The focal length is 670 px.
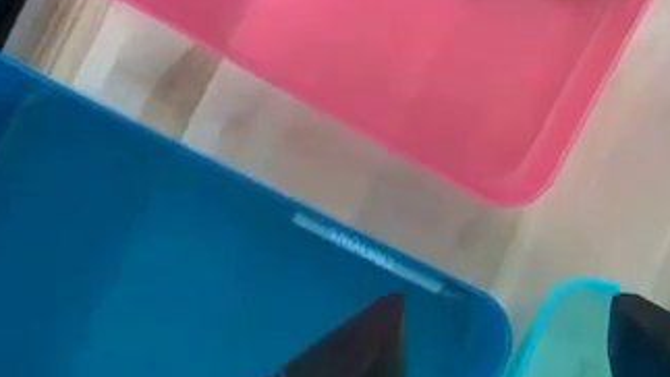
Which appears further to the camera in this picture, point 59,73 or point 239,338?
point 59,73

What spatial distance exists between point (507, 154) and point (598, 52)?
63 millimetres

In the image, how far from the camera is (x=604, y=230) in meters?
0.29

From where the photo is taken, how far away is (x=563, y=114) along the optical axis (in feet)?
0.97

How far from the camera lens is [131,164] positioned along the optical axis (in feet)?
1.09

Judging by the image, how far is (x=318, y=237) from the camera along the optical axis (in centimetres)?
31.3

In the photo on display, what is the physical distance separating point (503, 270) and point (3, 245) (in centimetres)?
23.0

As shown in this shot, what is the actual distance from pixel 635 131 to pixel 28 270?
0.29 meters

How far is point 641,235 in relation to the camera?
0.29m

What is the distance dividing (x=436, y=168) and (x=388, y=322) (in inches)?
8.55

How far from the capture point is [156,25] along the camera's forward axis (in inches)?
13.27

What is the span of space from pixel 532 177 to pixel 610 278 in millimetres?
59

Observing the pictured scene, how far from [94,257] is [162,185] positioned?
46mm

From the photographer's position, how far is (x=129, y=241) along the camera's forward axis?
0.33 metres

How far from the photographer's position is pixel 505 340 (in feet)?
0.79

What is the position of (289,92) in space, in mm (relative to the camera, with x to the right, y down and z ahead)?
(-19, -43, 313)

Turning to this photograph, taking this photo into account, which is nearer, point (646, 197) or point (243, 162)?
point (646, 197)

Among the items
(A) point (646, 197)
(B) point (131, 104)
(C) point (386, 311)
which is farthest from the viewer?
(B) point (131, 104)

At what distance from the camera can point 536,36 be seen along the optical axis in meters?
0.30

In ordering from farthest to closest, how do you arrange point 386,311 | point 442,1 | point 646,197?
point 442,1 > point 646,197 > point 386,311

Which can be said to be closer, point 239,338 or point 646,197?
point 646,197

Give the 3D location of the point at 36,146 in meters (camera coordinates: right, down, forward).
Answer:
(-0.135, -0.019, 0.340)

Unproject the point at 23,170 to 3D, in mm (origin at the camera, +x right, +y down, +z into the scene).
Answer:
(-141, -8, 340)
